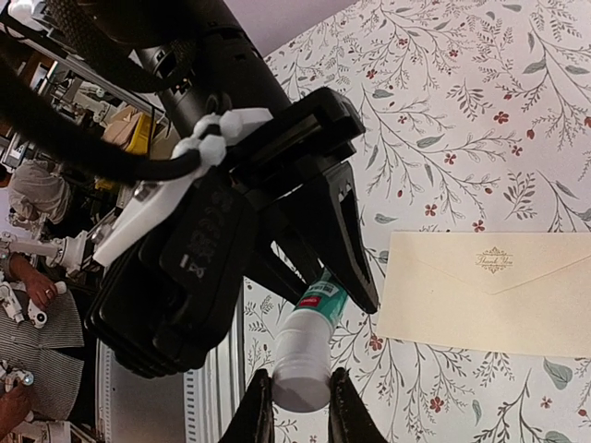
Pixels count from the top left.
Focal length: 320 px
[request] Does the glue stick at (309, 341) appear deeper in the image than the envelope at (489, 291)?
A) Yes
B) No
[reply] B) No
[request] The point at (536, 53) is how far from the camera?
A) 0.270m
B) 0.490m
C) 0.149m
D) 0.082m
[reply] A) 0.270m
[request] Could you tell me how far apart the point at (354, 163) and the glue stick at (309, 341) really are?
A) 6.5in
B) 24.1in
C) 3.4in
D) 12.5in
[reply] D) 12.5in
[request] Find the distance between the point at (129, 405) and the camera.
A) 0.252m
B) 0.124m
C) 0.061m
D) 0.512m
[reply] D) 0.512m
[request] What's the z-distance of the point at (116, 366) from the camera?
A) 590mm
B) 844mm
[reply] A) 590mm
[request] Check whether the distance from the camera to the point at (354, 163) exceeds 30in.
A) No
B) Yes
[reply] A) No
